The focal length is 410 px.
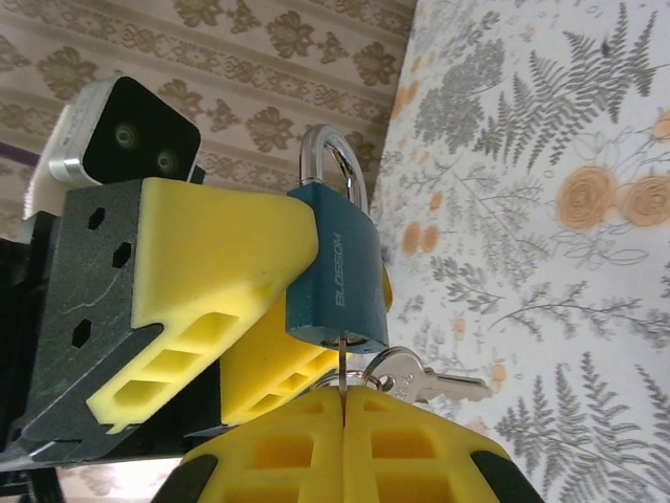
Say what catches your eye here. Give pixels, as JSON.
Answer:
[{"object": "ring", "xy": [356, 374]}]

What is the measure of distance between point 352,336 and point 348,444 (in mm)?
29

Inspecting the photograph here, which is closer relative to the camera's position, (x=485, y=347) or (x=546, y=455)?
(x=546, y=455)

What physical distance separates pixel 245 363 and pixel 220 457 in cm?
6.2

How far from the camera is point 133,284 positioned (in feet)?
0.256

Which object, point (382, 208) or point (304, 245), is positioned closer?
point (304, 245)

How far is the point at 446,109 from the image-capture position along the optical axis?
0.429 metres

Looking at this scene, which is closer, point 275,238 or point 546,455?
point 275,238

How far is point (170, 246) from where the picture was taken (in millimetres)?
81

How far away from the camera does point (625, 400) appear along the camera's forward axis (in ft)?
0.661

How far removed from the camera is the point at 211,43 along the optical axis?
0.577 m

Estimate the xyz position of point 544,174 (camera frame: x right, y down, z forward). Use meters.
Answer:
(0.143, -0.053, 0.281)

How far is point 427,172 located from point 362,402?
392mm

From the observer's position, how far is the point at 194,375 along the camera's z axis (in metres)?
0.095

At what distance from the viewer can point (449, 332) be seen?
13.85 inches

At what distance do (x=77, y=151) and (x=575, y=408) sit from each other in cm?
26.6

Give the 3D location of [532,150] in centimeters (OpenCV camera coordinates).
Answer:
(14.2, -7.3, 29.6)

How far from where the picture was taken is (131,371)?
8.2 centimetres
